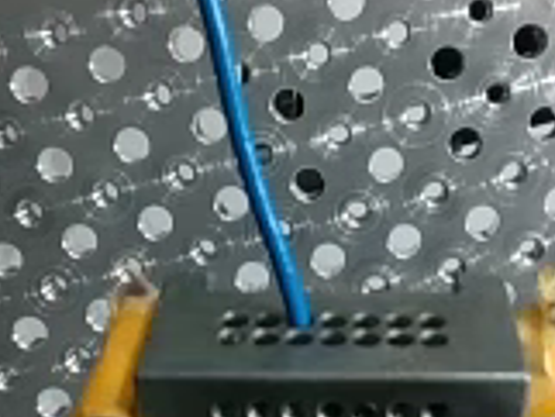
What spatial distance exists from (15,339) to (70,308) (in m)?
0.017

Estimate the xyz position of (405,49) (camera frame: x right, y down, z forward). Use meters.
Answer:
(0.031, -0.038, 0.251)

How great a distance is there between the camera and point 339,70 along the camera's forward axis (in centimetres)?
25.3

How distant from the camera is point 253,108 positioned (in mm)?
257

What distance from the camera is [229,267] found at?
10.40 inches

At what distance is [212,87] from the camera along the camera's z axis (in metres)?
0.256

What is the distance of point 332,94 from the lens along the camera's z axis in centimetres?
25.4

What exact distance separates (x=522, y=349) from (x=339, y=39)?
0.151m

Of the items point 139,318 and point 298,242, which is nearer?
point 139,318

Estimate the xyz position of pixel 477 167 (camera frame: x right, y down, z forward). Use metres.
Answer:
(0.050, -0.010, 0.255)

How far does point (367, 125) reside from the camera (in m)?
0.255

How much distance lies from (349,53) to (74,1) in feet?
0.221

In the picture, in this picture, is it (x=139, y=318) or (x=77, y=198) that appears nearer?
(x=139, y=318)

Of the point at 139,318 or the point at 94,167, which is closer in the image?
the point at 139,318

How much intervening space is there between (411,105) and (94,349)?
104 millimetres

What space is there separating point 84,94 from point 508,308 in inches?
6.40

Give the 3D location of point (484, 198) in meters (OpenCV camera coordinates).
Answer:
(0.052, -0.003, 0.256)

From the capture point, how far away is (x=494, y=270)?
259 millimetres

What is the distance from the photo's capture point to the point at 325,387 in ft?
0.363

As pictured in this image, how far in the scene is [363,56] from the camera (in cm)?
25.2

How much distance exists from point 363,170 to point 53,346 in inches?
3.67
